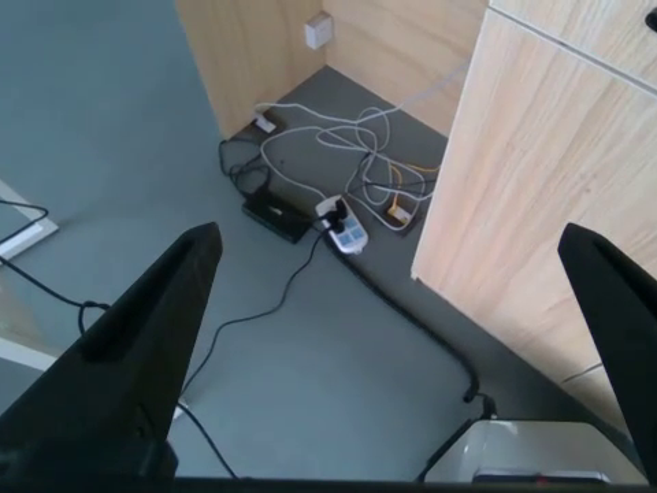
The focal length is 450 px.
### Distance of the power strip at (344, 236) from the lens? [cm] Answer in JSON.
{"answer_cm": 116.2}

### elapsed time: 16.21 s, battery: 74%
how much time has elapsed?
16.21 s

### How far does the drawer fronts at (579, 163) lie from the point of view of this shot? [cm] Answer in JSON.
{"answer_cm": 56.7}

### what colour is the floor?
bluish grey

### i need the depth for the surface at (51, 141)
[cm] Answer in JSON.
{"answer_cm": 135.6}

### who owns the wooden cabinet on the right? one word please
unknown

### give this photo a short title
tangled cables under a desk

### Distance, the drawer fronts at (579, 163) to the power strip at (344, 236)? [cm] Answer in JSON.
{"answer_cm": 66.5}

